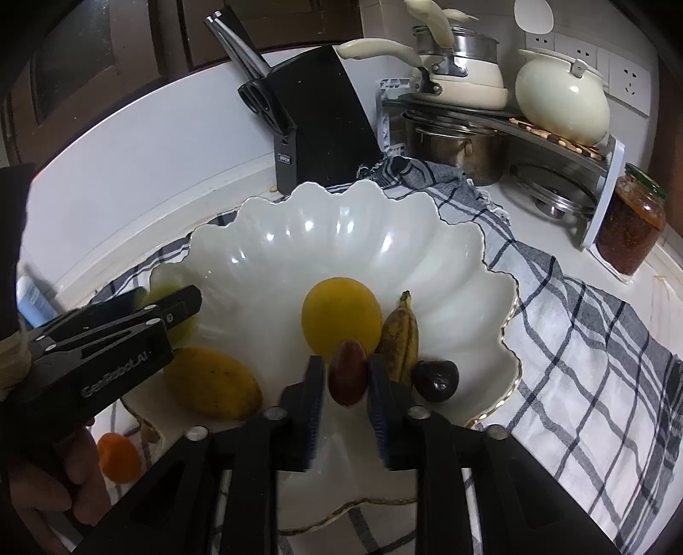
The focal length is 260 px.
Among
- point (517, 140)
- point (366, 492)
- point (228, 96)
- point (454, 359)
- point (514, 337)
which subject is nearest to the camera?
point (366, 492)

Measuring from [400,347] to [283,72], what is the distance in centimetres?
32.8

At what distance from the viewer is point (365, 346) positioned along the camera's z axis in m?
0.16

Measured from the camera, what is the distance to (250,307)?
0.781 ft

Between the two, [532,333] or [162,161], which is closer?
[532,333]

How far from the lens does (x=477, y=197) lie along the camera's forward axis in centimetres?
33.2

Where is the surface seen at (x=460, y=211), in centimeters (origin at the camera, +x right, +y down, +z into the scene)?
(15.0, -10.7, 30.9)

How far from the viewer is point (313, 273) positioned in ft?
0.84

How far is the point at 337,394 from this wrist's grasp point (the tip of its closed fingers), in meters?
0.02

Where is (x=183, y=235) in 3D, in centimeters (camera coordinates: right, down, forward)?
(-26.9, -9.7, 37.0)

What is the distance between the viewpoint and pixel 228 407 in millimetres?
143

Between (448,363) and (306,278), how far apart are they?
0.16m

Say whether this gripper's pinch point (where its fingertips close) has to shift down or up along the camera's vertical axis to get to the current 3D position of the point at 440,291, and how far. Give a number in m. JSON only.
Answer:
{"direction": "up", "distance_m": 0.038}

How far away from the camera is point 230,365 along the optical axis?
0.16m

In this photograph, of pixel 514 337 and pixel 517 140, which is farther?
pixel 517 140

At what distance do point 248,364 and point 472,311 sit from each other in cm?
17.7

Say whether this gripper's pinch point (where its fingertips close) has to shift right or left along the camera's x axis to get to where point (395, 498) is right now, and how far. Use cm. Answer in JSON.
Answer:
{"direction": "right", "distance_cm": 1.9}

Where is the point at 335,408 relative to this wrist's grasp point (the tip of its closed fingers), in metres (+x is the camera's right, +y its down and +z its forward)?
(-0.008, 0.042, 0.039)

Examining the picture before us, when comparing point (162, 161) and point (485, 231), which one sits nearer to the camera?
point (485, 231)

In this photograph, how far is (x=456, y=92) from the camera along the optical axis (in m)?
0.28

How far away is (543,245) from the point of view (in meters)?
0.27

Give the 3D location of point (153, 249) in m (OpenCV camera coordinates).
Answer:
(-0.319, -0.073, 0.349)

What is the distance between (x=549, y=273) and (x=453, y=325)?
0.14 meters

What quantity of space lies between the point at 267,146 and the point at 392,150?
0.768ft

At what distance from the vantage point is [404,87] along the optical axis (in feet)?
1.23

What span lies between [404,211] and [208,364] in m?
0.21

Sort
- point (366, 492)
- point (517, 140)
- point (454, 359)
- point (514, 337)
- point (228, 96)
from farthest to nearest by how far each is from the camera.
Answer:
point (517, 140) > point (228, 96) > point (514, 337) > point (454, 359) > point (366, 492)
